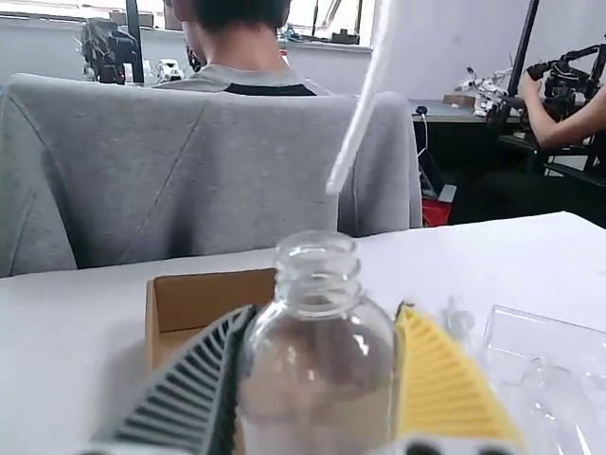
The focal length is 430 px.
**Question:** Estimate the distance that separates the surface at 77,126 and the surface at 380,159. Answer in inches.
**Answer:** 14.4

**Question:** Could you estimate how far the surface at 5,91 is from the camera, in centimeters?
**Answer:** 40.3

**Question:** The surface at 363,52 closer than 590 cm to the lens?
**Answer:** yes

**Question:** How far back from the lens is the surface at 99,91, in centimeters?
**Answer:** 43.2

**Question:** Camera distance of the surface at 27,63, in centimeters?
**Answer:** 218.5

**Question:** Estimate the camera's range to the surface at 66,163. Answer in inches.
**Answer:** 17.5

